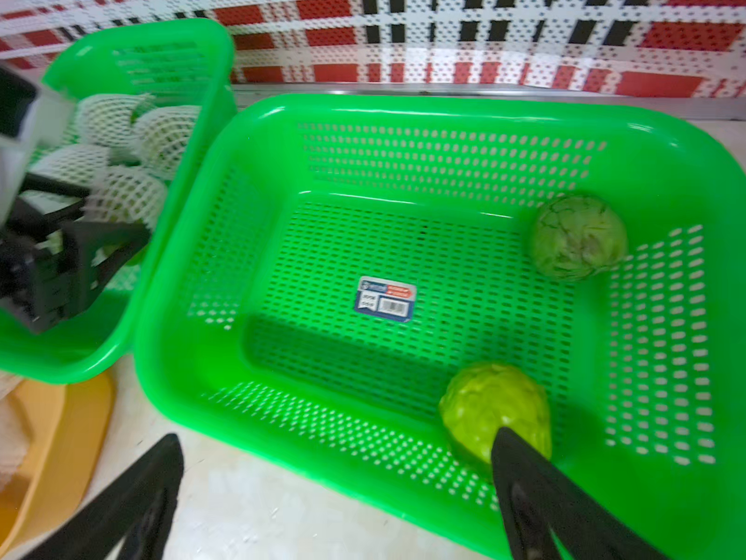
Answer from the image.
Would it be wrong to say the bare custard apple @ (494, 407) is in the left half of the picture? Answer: yes
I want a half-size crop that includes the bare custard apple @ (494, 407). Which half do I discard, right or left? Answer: left
